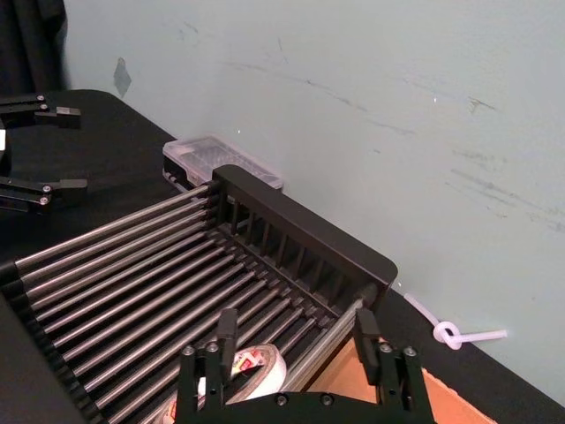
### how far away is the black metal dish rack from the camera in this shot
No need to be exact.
roughly 29 centimeters

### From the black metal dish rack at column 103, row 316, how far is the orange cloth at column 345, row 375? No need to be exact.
roughly 21 centimeters

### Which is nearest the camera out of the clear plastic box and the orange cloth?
the orange cloth

